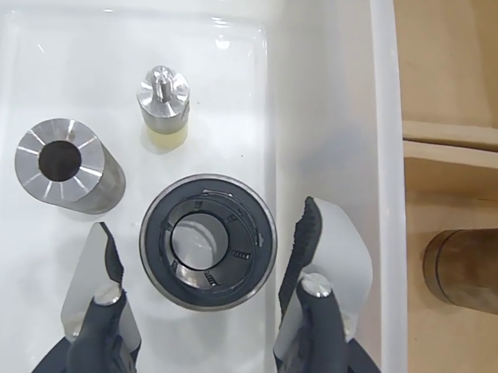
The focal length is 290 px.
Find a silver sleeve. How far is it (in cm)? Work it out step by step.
Location: (68, 168)
Endpoints: (60, 206), (83, 123)
Size in pixels = √((83 − 60)² + (206 − 123)²) = 86 px
Physical size ≈ 3.7 cm
Depth = focal length × physical size / size in pixels = 290 × 3.7 / 86 = 12.5 cm
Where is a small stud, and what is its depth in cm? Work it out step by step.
Location: (162, 101)
Endpoints: (137, 98), (188, 100)
Size in pixels = √((188 − 137)² + (100 − 98)²) = 51 px
Physical size ≈ 2.4 cm
Depth = focal length × physical size / size in pixels = 290 × 2.4 / 51 = 13.6 cm
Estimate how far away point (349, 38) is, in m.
0.104
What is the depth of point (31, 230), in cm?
16.7
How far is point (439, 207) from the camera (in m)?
0.195
